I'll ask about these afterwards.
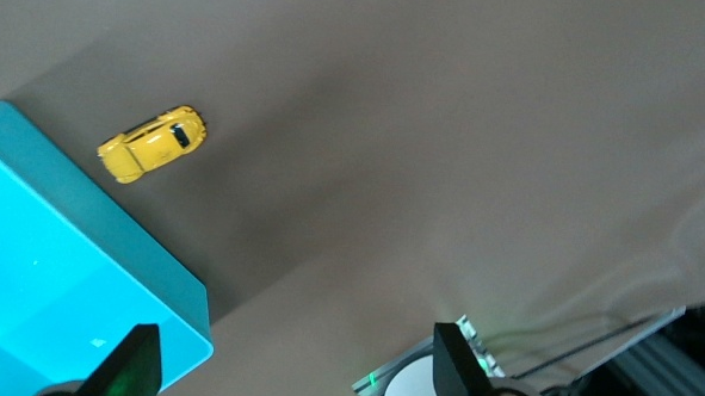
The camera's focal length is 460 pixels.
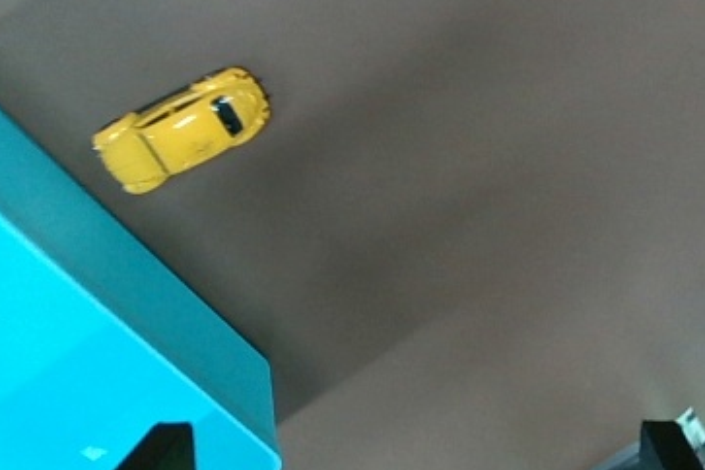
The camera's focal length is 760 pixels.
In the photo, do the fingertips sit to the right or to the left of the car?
right
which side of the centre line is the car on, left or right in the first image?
left
